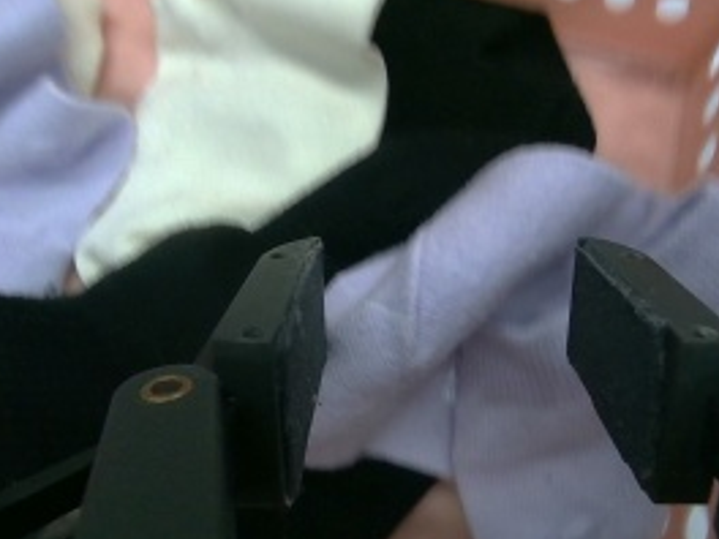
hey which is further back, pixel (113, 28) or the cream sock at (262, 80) pixel (113, 28)
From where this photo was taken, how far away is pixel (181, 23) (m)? about 0.170 metres
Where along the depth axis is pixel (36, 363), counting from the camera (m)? about 0.155 metres
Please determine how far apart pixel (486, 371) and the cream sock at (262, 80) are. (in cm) about 9.3 centimetres
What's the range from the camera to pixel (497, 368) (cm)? about 13.5 centimetres
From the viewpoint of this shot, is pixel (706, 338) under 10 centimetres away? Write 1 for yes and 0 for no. 1
